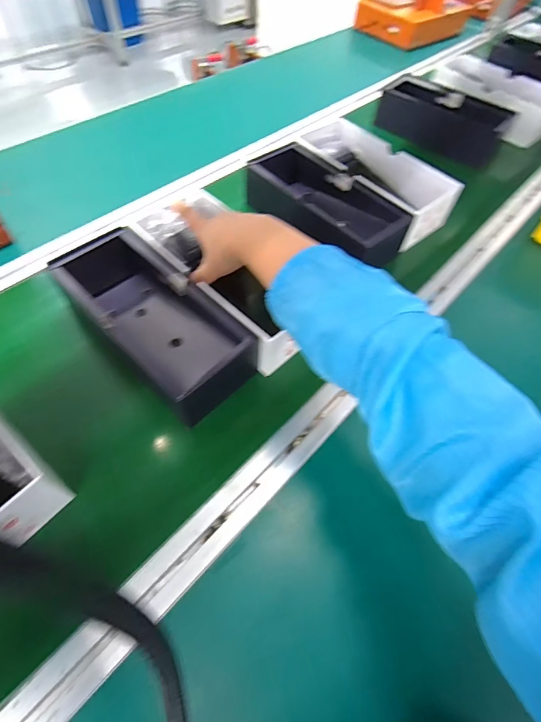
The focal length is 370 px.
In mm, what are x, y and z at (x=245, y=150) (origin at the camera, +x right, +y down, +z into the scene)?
(-48, -405, 715)

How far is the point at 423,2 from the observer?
40.00 inches

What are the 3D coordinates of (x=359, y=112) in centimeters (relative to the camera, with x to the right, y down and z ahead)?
(18.6, -52.0, 77.7)

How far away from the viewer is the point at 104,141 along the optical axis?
3.369ft

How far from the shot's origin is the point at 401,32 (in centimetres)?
101.6

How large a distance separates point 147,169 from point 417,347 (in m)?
1.137

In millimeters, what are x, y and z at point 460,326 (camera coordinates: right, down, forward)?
(287, -52, 559)

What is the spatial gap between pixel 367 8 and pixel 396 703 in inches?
59.27

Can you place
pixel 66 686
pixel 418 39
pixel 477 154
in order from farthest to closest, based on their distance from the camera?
pixel 418 39
pixel 477 154
pixel 66 686

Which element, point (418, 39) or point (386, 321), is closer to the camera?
point (386, 321)

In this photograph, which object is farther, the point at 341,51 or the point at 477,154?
the point at 341,51

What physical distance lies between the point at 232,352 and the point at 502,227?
0.537 meters

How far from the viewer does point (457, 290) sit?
55.1 centimetres

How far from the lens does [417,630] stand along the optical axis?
1.050ft

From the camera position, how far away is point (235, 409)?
480 mm

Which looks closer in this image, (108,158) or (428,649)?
(428,649)

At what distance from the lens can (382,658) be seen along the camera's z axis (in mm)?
321

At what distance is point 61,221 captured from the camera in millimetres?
984

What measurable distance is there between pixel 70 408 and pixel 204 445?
0.164 metres

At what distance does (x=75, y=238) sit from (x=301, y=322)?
0.451 m

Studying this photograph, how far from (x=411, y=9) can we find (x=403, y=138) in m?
0.563

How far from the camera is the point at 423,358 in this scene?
0.752ft

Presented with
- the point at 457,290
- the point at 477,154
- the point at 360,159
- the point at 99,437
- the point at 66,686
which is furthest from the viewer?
the point at 477,154
